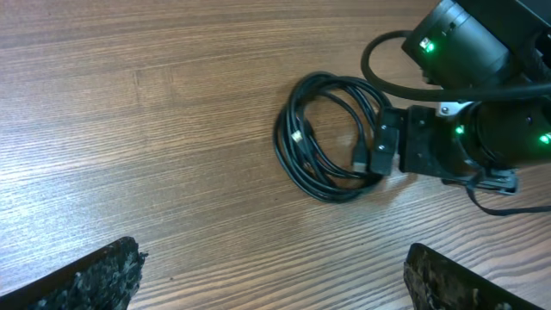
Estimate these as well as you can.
the spot at (46, 109) camera distance: 11in
depth of the spot at (84, 47): 12in
viewer distance to the spot at (430, 295): 3in
dist the spot at (430, 295) to the spot at (46, 109): 14in
depth reading for the spot at (463, 218): 15in
which farther the spot at (374, 23) or the spot at (285, 181): The spot at (374, 23)
